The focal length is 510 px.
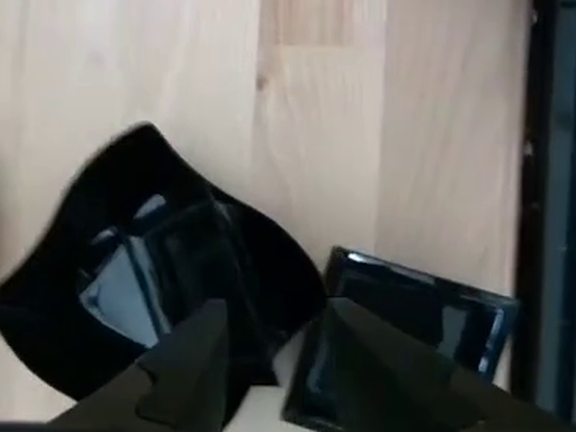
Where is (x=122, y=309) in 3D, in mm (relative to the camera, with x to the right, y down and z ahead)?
(-59, 33, 173)

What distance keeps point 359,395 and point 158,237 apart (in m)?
0.110

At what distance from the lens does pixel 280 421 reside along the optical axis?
0.193 meters

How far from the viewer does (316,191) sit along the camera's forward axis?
0.642ft

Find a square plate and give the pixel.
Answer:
[421,334]

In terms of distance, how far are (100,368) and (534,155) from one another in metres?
0.173

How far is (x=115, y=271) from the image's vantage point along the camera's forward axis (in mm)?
172

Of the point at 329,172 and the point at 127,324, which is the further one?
the point at 329,172

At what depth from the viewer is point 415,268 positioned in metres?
0.196

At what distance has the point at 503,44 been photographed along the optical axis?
20.0cm

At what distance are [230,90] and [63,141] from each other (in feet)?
0.230

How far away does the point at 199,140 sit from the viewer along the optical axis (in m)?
0.194

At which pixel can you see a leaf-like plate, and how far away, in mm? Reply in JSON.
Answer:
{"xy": [147, 284], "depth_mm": 171}

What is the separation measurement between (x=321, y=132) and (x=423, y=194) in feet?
0.145

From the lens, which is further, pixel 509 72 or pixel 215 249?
pixel 509 72

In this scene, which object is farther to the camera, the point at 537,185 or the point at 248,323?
the point at 537,185

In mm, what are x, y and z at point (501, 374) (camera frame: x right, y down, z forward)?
(77, 58, 196)

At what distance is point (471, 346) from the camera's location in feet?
0.603

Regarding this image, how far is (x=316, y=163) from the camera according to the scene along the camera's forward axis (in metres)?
0.196
